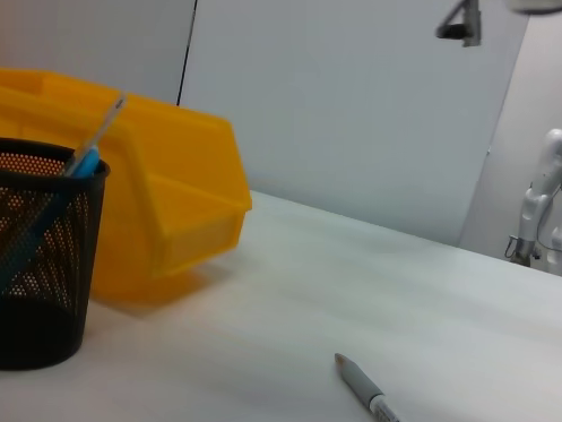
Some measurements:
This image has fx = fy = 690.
From the lens, the spot at pixel <547, 221> is about 87 in away.
Along the camera's viewing axis, the spot at pixel <96, 390> is 14 in out.
The distance from the camera to the spot at pixel <59, 213> is 13 in.
The depth of the spot at pixel <399, 93> is 34 in.
Relative to the camera, the spot at pixel <58, 247> sits at a depth of 14 in.
The segment joining the spot at pixel <59, 213> and the spot at pixel <548, 149> has a length of 83 in.
In the real scene, the spot at pixel <399, 93> and the spot at pixel <547, 221> are separated by 60 in, point to point.
Comparing how far the spot at pixel <548, 149> and the spot at pixel <25, 112> are from the camera, the farther is the spot at pixel <548, 149>.
